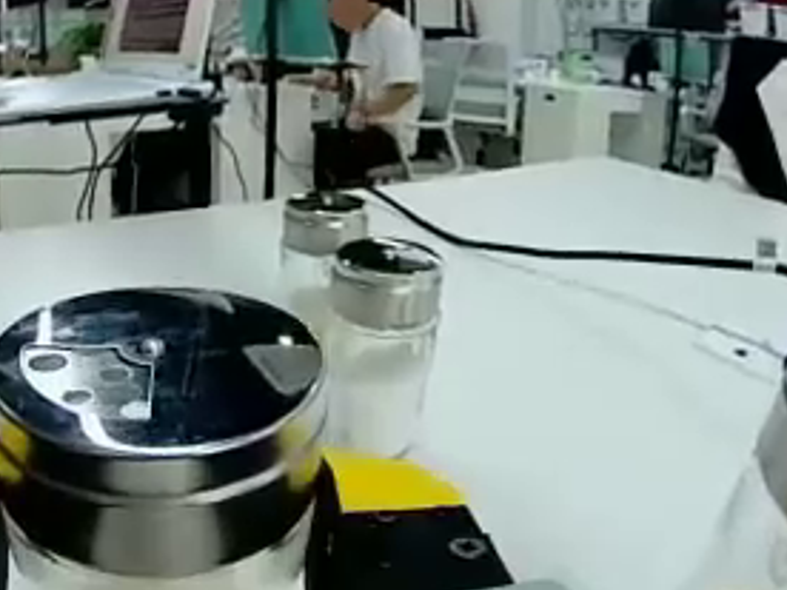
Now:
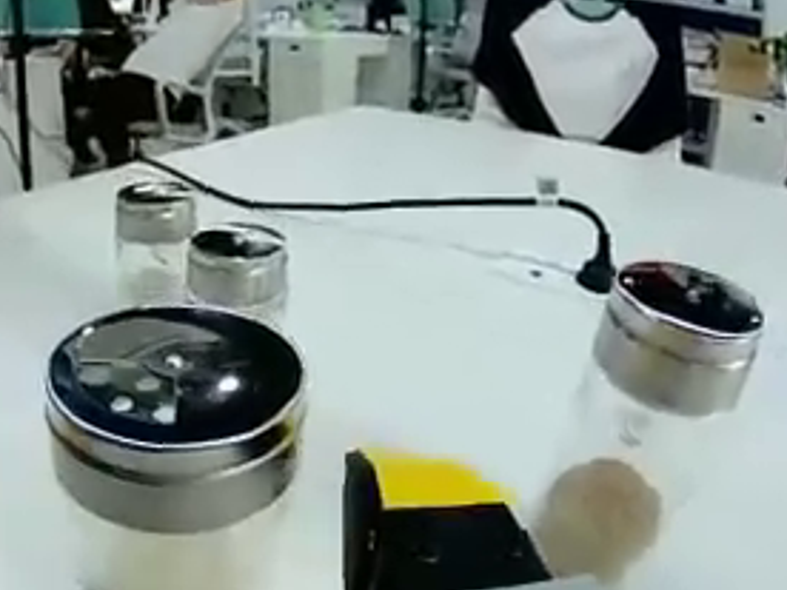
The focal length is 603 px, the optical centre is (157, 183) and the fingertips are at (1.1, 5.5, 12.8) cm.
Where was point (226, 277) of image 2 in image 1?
[367, 292]
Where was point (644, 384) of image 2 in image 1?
out of view
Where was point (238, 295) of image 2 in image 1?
[377, 314]
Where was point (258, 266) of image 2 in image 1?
[404, 284]
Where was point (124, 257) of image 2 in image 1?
[289, 268]
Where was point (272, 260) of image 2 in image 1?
[421, 279]
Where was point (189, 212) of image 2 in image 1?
[361, 226]
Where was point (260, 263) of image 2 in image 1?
[407, 281]
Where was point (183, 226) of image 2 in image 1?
[346, 238]
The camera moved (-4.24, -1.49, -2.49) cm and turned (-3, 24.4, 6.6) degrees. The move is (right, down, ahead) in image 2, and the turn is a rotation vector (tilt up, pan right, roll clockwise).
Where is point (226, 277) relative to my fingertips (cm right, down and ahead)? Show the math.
Match in image 1: (367, 292)
Lens distortion: too large to triangulate
Estimated depth ≈ 24.9 cm
Right of the camera = (x - centre x) · depth / focal length = (226 - 157) · 24.9 / 603 = 2.8 cm
Down from the camera = (y - centre y) · depth / focal length = (277 - 183) · 24.9 / 603 = 3.9 cm
From the fingertips = (right, down, depth) - fingertips = (2.8, 3.9, 24.9) - (1.1, 5.5, 12.8) = (1.7, -1.6, 12.1) cm
Is that point where the fingertips would close? no
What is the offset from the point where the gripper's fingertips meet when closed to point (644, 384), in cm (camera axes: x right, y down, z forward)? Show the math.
Match in image 1: out of view, so can't triangulate
Estimated depth ≈ 11.4 cm
Right of the camera ≈ 12.9 cm
Down from the camera ≈ 5.4 cm
From the fingertips = (right, down, depth) - fingertips = (12.9, 5.4, 11.4) - (1.1, 5.5, 12.8) = (11.8, -0.1, -1.4) cm
Is that point where the fingertips would close? no
